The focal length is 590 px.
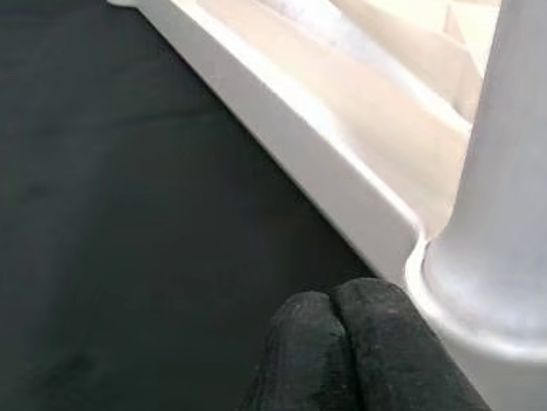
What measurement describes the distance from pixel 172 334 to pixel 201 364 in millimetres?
16

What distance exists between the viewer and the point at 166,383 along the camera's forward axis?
16.6cm

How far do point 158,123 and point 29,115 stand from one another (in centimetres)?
7.1

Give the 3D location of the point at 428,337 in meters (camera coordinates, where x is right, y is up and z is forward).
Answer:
(0.020, -0.017, 0.074)

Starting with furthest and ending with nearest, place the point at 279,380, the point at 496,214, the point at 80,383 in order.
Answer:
the point at 80,383
the point at 496,214
the point at 279,380

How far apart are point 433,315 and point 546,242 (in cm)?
2.9

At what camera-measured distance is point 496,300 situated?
12.7 centimetres

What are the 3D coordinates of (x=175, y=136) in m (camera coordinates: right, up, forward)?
(-0.047, 0.033, 0.285)

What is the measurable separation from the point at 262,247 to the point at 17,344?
0.09 meters

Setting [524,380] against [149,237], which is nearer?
[524,380]

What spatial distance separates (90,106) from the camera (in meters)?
0.32

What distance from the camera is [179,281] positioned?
7.98 inches

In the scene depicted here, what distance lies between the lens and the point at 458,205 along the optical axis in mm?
132

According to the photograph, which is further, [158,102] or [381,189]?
[158,102]

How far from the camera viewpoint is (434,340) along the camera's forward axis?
0.243 feet

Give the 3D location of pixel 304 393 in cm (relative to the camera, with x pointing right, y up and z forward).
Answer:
(0.3, -2.1, 6.3)

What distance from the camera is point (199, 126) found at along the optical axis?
292mm

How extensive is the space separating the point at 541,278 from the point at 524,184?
2.3 centimetres

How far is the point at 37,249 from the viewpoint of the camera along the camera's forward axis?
0.22 meters

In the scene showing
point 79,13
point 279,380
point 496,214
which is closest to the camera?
point 279,380

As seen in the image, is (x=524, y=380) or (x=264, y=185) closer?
(x=524, y=380)

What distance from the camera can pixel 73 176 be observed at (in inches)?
10.23
